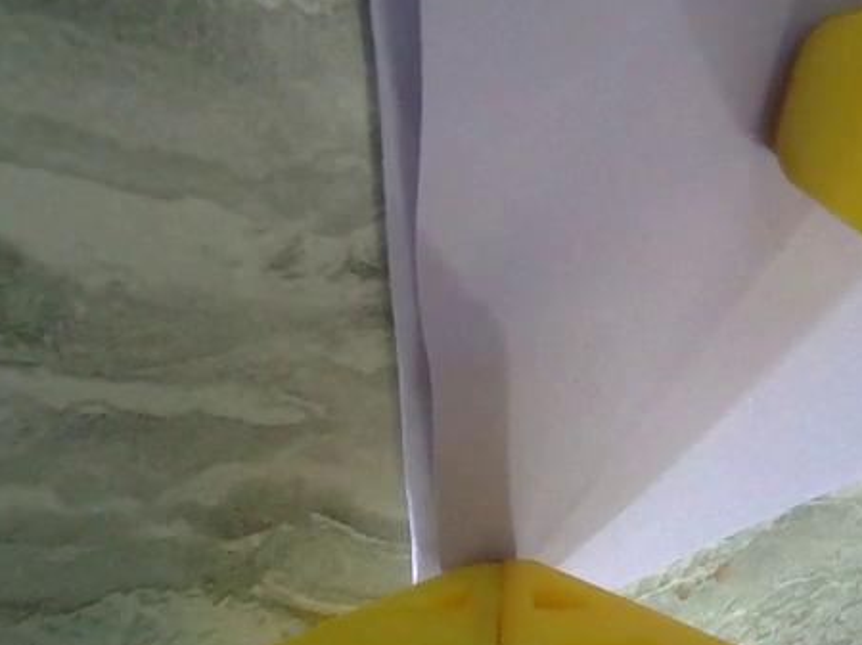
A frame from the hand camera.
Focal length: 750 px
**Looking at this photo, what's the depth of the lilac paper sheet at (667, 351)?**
Close to 88 millimetres.

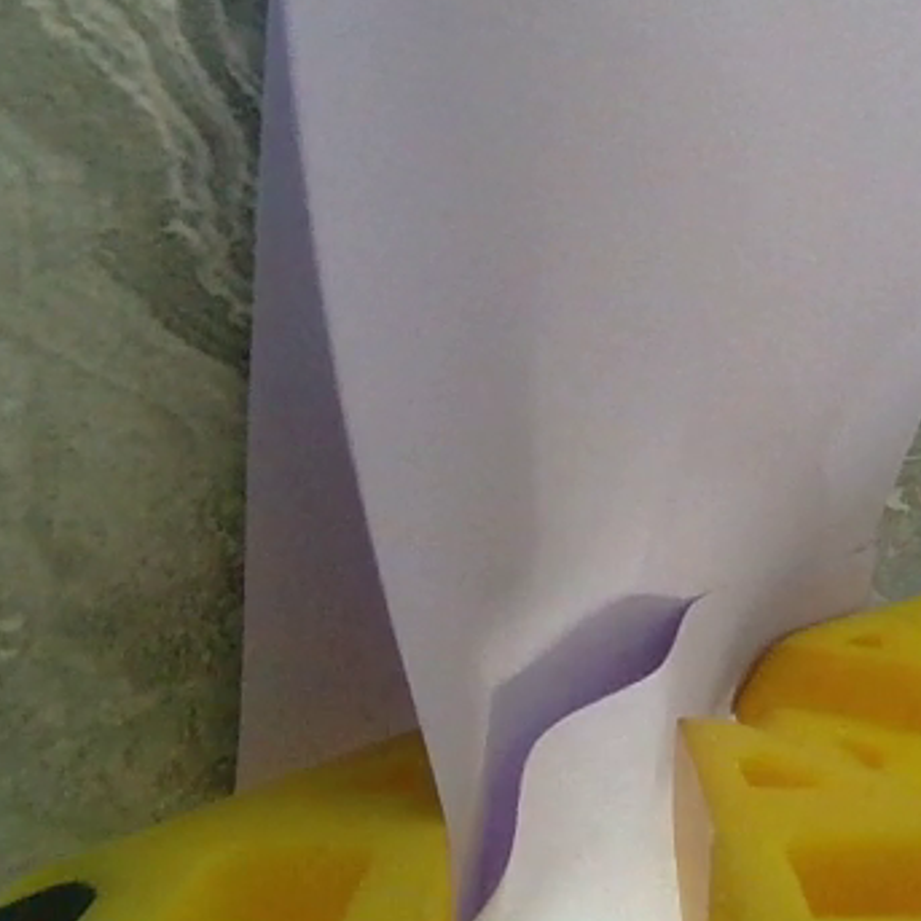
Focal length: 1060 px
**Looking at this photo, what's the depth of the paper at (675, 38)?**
Close to 85 millimetres.

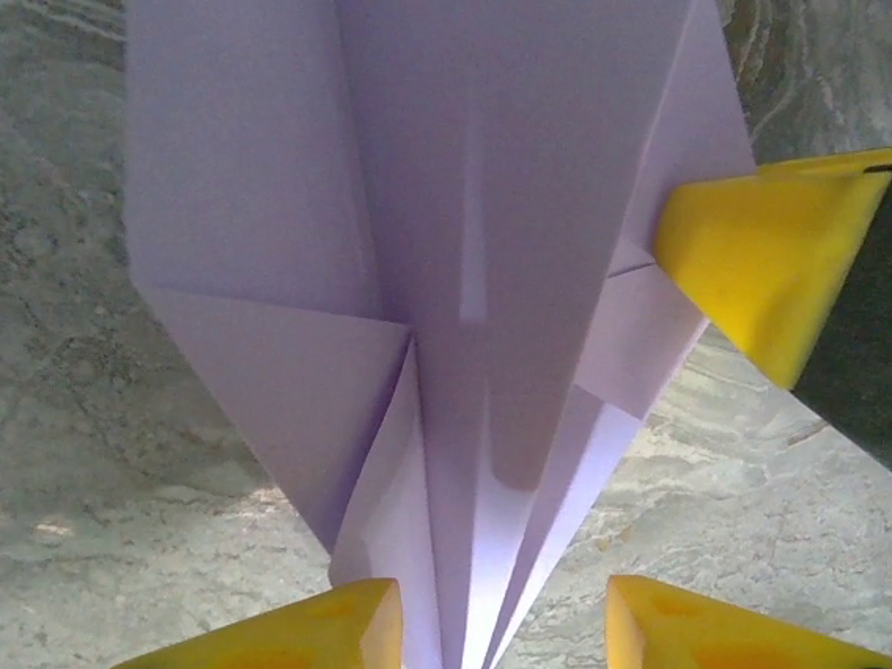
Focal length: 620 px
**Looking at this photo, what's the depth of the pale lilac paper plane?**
Close to 92 millimetres.

